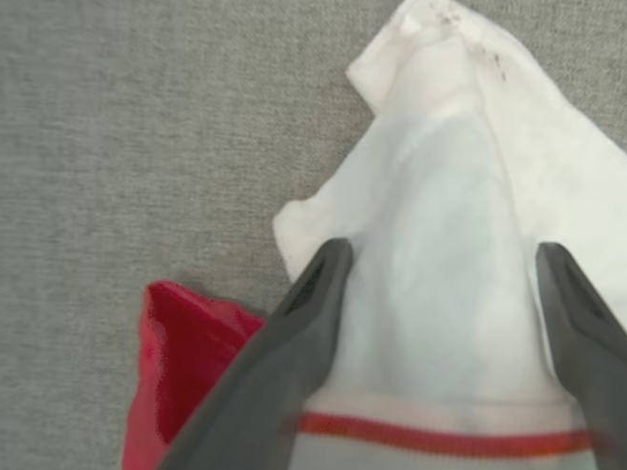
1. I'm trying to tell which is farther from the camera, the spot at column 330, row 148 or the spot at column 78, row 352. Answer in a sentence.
Between the spot at column 330, row 148 and the spot at column 78, row 352, the more distant from the lens is the spot at column 78, row 352.
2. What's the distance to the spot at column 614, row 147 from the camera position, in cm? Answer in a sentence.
In camera coordinates, the spot at column 614, row 147 has a depth of 10.4 cm.
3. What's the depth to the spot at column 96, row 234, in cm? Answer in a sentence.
As far as I can tell, the spot at column 96, row 234 is 13.2 cm from the camera.
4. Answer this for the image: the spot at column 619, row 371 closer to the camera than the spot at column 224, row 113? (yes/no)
yes
